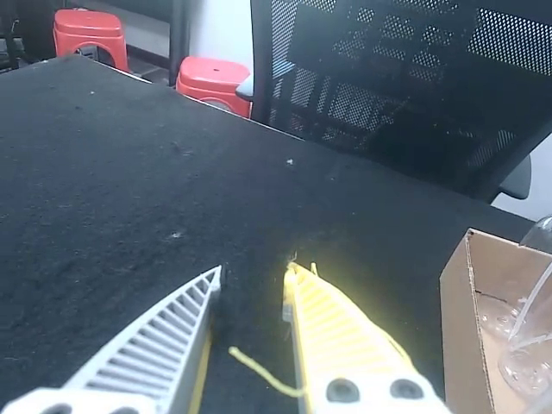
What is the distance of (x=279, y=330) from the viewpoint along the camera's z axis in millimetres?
256

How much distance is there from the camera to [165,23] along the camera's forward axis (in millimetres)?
2139

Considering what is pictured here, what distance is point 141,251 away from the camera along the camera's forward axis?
28.8cm

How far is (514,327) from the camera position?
0.280 m

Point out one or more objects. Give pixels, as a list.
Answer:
- mesh chair [389,68]

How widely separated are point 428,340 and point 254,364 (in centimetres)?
12.5

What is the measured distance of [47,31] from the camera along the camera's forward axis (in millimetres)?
2001

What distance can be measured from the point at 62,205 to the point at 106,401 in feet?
0.914

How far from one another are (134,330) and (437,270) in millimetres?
299

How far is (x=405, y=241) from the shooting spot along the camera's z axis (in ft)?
1.162

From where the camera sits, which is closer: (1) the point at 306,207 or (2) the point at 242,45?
(1) the point at 306,207

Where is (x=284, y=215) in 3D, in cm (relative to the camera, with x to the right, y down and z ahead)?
(1.6, 1.1, 35.2)

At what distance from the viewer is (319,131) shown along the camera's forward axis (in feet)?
2.177

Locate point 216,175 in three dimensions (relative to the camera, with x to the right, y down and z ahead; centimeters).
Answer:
(-4.8, -2.7, 38.2)

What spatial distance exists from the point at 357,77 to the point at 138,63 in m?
2.037

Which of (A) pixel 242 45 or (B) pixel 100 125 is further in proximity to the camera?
(A) pixel 242 45

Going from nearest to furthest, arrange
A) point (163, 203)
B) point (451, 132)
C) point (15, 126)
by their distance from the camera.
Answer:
1. point (163, 203)
2. point (15, 126)
3. point (451, 132)

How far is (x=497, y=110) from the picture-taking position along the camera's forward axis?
0.541m
